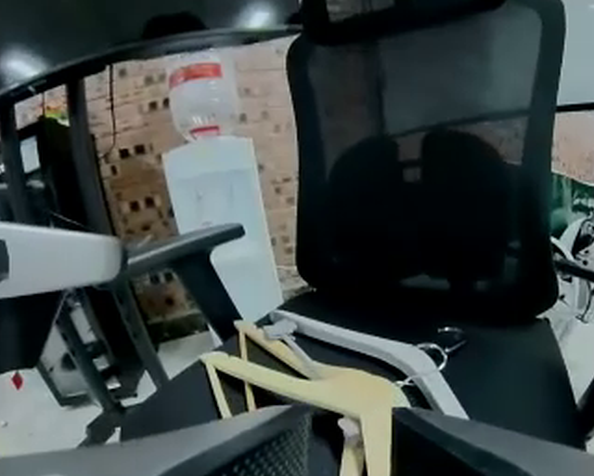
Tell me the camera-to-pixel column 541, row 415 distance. 167 mm
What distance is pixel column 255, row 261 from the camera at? 960 mm
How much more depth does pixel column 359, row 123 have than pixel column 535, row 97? 173 mm
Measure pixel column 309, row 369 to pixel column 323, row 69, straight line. 501 mm
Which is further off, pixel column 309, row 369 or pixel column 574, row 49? pixel column 574, row 49
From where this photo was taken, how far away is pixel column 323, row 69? 491 mm
